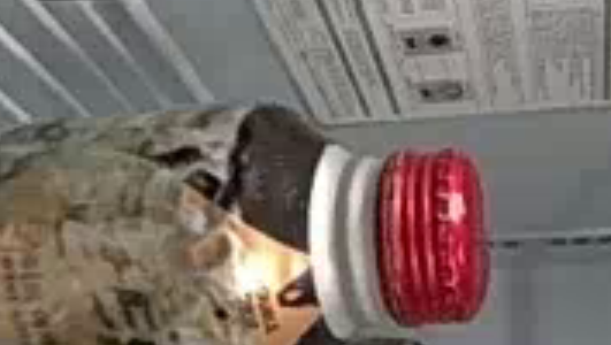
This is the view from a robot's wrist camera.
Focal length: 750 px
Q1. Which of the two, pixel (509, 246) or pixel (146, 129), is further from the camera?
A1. Pixel (509, 246).

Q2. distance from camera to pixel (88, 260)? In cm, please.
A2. 15 cm.

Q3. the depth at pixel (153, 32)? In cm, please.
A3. 30 cm.

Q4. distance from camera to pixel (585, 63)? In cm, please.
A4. 29 cm.

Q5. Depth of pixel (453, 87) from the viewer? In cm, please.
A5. 32 cm.

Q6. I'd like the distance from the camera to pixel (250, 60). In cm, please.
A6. 32 cm.

